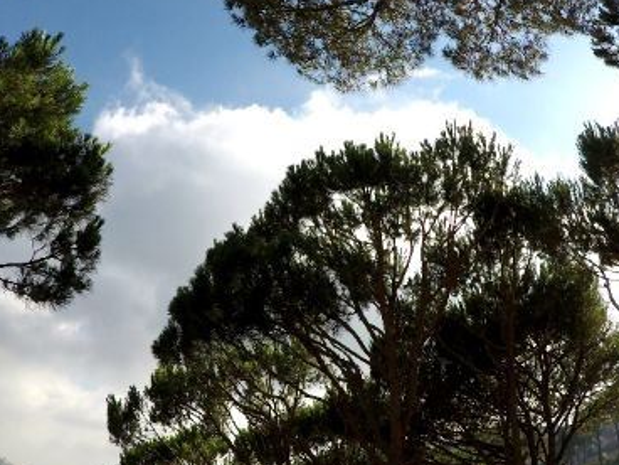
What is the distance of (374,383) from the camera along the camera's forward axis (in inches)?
498

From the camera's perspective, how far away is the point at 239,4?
291 inches

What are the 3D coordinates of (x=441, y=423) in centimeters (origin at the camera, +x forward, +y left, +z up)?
(1376, -261, -376)

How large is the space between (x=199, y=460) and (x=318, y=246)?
9.17 m

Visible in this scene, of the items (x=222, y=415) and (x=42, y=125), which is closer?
(x=42, y=125)

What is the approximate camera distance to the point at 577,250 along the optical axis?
11838 millimetres

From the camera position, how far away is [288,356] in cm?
1404

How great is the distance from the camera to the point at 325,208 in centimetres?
1148

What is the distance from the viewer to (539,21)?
298 inches

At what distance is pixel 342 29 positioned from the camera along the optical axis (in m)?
7.38

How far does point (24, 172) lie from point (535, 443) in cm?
985

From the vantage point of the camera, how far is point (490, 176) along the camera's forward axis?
11.5m

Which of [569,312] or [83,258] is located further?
[569,312]

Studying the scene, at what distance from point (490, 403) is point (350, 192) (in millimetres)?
5240

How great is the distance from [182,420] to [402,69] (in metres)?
12.0

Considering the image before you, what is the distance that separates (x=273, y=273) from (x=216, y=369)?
3.63 m

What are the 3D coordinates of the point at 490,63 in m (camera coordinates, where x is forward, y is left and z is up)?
(7.69, -2.03, 1.90)

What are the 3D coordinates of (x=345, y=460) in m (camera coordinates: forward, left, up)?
(14.79, -0.77, -4.82)

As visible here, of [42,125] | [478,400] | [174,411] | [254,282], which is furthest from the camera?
[174,411]

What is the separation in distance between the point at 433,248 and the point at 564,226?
7.79 feet

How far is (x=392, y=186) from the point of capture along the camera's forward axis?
11156 millimetres

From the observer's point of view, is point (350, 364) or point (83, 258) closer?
point (83, 258)

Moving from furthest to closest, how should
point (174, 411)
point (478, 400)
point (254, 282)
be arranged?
1. point (174, 411)
2. point (478, 400)
3. point (254, 282)
